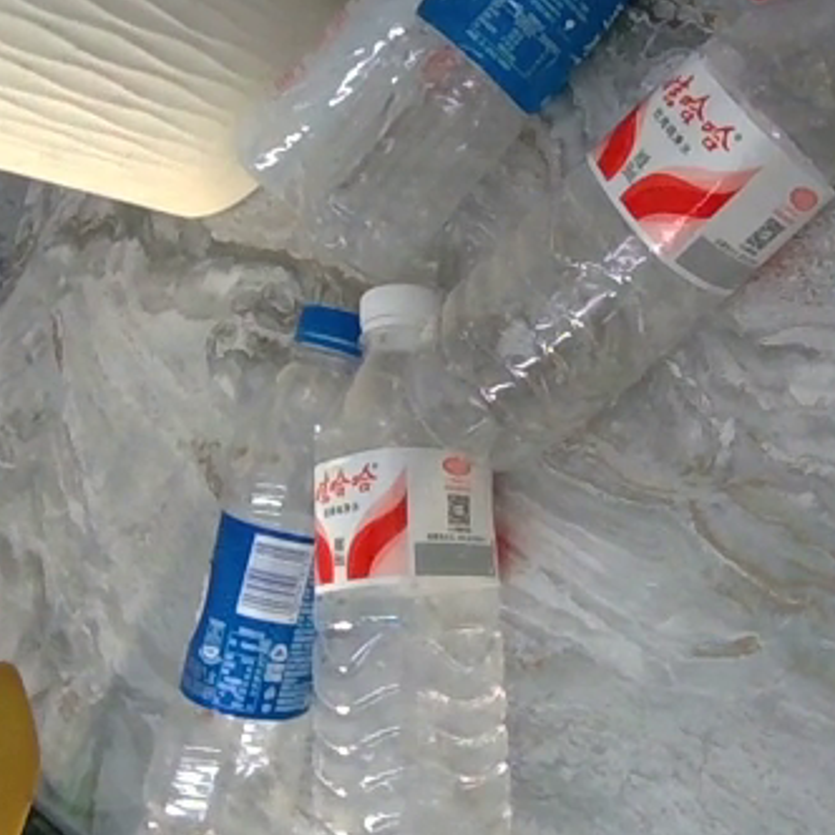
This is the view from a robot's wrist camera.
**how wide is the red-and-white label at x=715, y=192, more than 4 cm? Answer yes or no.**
Yes

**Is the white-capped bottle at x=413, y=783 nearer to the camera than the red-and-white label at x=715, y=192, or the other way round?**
Pretty sure it's the red-and-white label.

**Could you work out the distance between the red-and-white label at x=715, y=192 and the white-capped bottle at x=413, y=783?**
229 mm or so.

